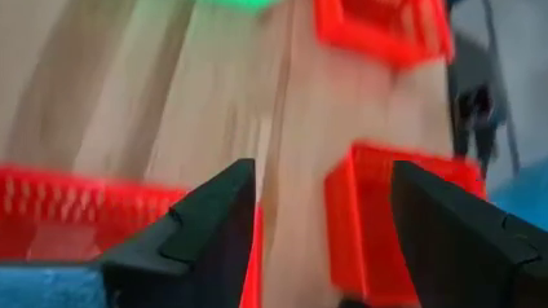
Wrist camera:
Would the top red basket at (26,214) be right of centre in a horizontally flipped copy of this image?
Answer:
Yes.
If the gripper is at the image centre, which way, right or left, must it move in the image to reach the top red basket at (26,214)?
Answer:
Left.
